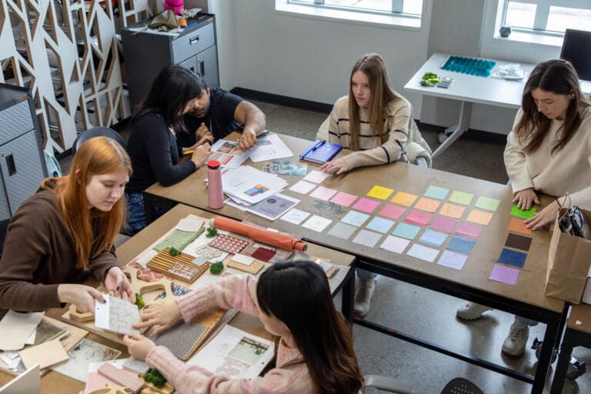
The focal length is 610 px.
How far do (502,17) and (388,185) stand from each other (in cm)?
247

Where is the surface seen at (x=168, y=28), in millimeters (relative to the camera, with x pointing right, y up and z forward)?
(-959, 1280, 4605)

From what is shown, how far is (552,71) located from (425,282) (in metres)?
1.04

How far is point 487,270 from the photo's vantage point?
218 cm

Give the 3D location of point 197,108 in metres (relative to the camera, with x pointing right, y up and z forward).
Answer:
(-0.50, 0.45, 3.07)

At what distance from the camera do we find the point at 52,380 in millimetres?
1670

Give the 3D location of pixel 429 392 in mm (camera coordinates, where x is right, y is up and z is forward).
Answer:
(575, -840, 2617)

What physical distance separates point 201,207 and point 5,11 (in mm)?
2134

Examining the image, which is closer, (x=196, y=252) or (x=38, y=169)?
(x=196, y=252)

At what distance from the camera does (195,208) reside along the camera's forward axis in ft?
8.35

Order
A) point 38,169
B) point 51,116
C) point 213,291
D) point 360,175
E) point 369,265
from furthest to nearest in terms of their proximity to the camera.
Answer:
point 51,116 > point 38,169 > point 360,175 > point 369,265 > point 213,291

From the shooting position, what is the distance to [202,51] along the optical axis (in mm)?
4836

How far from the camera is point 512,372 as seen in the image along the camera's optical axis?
7.72 feet

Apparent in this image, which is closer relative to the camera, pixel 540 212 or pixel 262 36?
pixel 540 212

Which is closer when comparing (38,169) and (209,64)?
(38,169)

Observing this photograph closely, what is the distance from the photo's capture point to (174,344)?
1784 millimetres

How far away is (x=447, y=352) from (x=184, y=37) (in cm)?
313

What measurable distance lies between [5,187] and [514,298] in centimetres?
281

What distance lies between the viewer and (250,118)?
3.19 meters

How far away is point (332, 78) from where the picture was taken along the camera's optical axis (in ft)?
16.9

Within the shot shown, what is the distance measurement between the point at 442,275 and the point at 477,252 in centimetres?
22

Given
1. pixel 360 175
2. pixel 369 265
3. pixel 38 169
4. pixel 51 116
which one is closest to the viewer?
pixel 369 265

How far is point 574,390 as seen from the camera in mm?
2619
